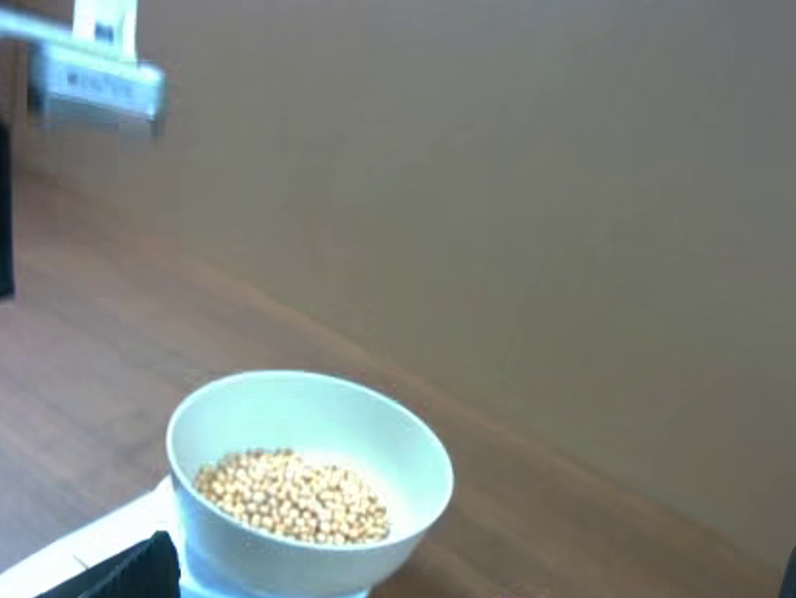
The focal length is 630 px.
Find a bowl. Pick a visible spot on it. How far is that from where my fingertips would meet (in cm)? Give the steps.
Where the fingertips would meet: pixel (480, 574), depth ~ 9.5 cm
Bowl: pixel (306, 479), depth ~ 40.3 cm
Forward = object depth - fingertip depth = 40.3 - 9.5 = 30.8 cm
Right of the fingertips ~ -11.3 cm
Down from the fingertips ~ 5.2 cm
Total distance = sqrt(forward**2 + right**2 + down**2) = sqrt(30.8**2 + (-11.3)**2 + 5.2**2) = 33.2 cm
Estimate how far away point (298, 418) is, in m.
0.44
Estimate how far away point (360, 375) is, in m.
0.68
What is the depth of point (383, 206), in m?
0.69
